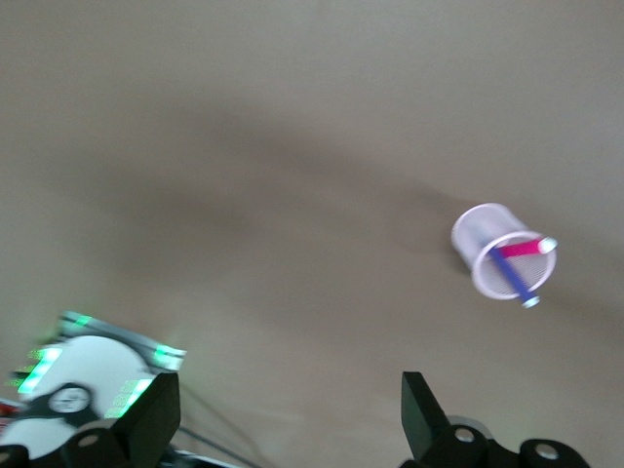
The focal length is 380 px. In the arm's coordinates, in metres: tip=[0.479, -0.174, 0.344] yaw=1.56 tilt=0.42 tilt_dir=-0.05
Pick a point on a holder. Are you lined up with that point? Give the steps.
Holder: at (493, 257)
Where the gripper would land: (309, 151)
Error right in the image ≈ 0.220 m
Error up in the image ≈ -0.111 m
Image right, in the arm's axes = (cos(yaw), sin(yaw)) = (cos(1.56), sin(1.56)) = (0.011, 1.000)
Image up, in the arm's axes = (-sin(yaw), cos(yaw)) = (-1.000, 0.011)
Move = error right × image right + error up × image up = 0.220 × (0.011, 1.000) + (-0.111) × (-1.000, 0.011) = (0.113, 0.219) m
Target = tip + move = (0.479, -0.174) + (0.113, 0.219) = (0.592, 0.045) m
Length of the move = √(0.113² + 0.219²) = 0.246 m
Lined up (within 0.02 m)? 0.246 ≥ 0.02, so no
